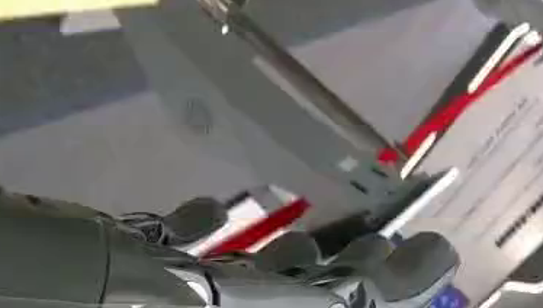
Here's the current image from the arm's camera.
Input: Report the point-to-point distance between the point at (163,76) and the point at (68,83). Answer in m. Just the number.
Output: 0.51
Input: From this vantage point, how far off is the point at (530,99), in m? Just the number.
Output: 5.69
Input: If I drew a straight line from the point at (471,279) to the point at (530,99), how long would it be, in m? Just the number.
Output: 1.91
